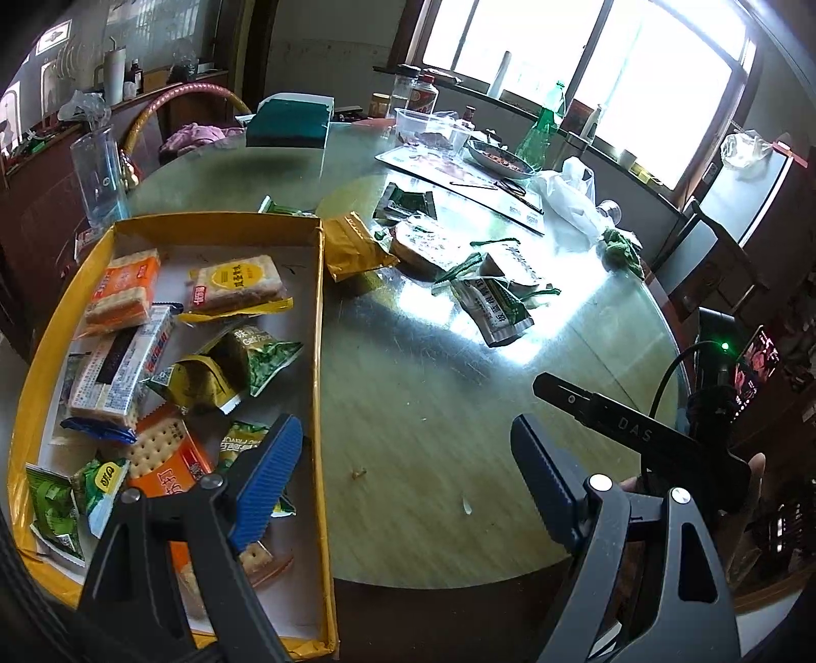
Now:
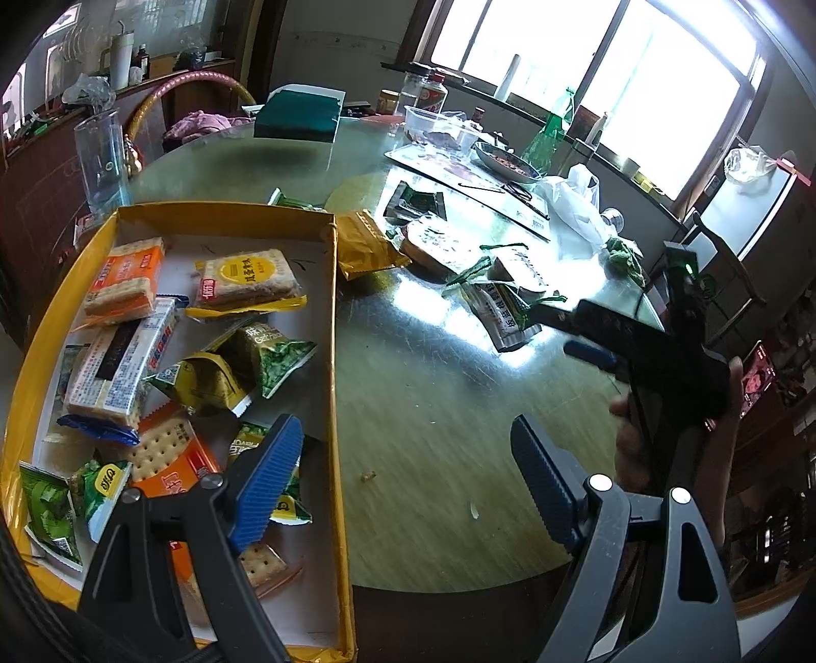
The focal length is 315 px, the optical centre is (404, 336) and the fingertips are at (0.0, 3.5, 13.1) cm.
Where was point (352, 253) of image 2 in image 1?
[340, 256]
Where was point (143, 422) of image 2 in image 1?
[141, 422]
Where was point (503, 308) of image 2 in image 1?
[492, 303]
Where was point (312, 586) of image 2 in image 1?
[300, 579]
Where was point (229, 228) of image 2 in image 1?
[222, 237]
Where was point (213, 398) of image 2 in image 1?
[204, 397]
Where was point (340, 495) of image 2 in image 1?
[322, 488]
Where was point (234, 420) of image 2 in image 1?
[225, 418]
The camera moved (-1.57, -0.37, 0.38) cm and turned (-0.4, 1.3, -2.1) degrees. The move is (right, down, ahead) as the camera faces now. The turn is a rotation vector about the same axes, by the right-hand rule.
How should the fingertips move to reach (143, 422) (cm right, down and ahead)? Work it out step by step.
In image 1: (141, 422)
Lens distortion: too large to triangulate
Depth by eye ~ 12.8 cm
Right of the camera ~ -14.9 cm
Down from the camera ~ 4.9 cm
From the fingertips = (right, down, depth) - fingertips = (-14.9, 4.9, 12.8) - (0.0, 3.5, 13.1) = (-14.9, 1.4, -0.3) cm
Is that point where the fingertips would close? no
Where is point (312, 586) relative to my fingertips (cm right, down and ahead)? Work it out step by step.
In image 1: (300, 579)
Lens distortion: too large to triangulate
Depth by eye ~ 12.5 cm
Right of the camera ~ -5.0 cm
Down from the camera ~ 13.6 cm
From the fingertips = (right, down, depth) - fingertips = (-5.0, 13.6, 12.5) - (0.0, 3.5, 13.1) = (-5.0, 10.1, -0.6) cm
Is that point where the fingertips would close? no
